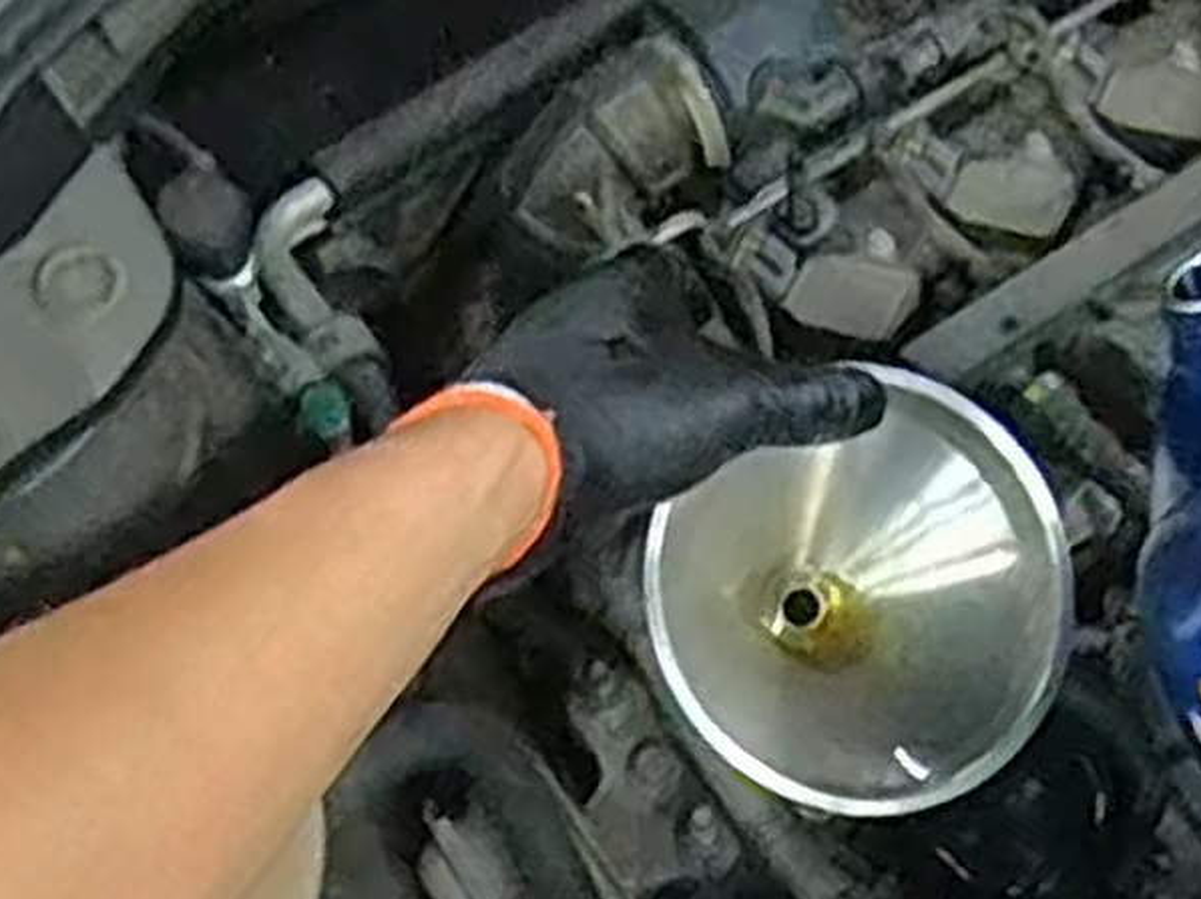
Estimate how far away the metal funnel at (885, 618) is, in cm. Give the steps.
Edges: (857, 362), (857, 819)
Actual size ≈ 16.7 cm
Apparent size = 819 - 362 = 457 px
Focal length ≈ 1570 px
Depth = focal length × actual size / apparent size = 1570 × 16.7 / 457 = 57.4 cm
